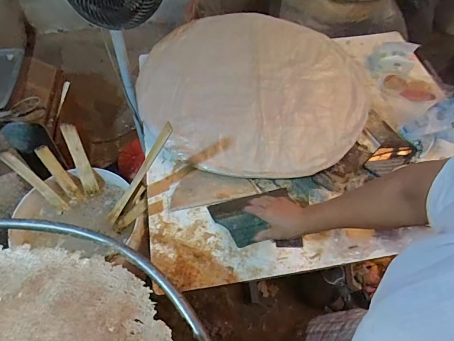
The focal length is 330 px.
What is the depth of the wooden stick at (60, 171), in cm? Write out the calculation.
Edges: (38, 146), (80, 199)
Real size ≈ 16.4 cm
Size in pixels = √((80 - 38)² + (199 - 146)²) = 68 px
Depth = focal length · real size / size in pixels = 330 · 16.4 / 68 = 79.6 cm
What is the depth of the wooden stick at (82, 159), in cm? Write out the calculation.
Edges: (66, 123), (93, 194)
Real size ≈ 18.6 cm
Size in pixels = √((93 - 66)² + (194 - 123)²) = 76 px
Depth = focal length · real size / size in pixels = 330 · 18.6 / 76 = 80.8 cm
